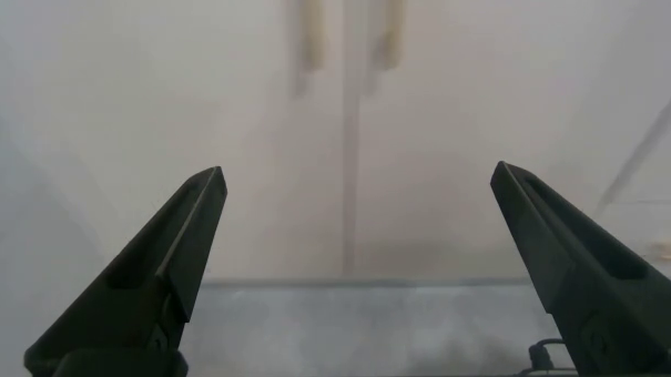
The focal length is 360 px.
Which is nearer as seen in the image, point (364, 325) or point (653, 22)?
point (653, 22)

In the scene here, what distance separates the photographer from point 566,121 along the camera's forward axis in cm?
41.1

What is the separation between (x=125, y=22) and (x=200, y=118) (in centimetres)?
11.2

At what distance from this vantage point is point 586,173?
18.34 inches

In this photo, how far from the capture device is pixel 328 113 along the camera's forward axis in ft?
1.321

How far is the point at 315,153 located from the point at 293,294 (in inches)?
15.08

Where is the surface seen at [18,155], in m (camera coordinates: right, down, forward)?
(-0.387, -0.040, 0.439)

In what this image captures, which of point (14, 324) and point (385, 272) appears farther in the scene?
point (385, 272)

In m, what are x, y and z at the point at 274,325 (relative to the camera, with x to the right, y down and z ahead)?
(-0.115, 0.258, 0.680)

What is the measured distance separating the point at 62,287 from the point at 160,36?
0.398 m

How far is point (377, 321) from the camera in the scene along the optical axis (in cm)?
68.7

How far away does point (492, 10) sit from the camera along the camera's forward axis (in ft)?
1.082

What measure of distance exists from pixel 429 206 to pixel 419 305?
289 millimetres

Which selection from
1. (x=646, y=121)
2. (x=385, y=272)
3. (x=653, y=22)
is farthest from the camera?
(x=385, y=272)

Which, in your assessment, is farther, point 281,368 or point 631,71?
point 281,368

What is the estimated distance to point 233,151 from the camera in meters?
0.438

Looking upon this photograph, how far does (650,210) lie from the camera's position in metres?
0.517

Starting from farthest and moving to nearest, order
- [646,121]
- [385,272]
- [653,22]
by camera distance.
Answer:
[385,272] → [646,121] → [653,22]

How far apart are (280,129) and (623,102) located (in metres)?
0.380

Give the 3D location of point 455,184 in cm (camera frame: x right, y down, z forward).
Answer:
(15.6, -0.5, 47.5)

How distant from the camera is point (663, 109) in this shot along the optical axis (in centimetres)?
40.4

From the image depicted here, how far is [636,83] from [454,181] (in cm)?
21.1

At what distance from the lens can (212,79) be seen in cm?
37.6
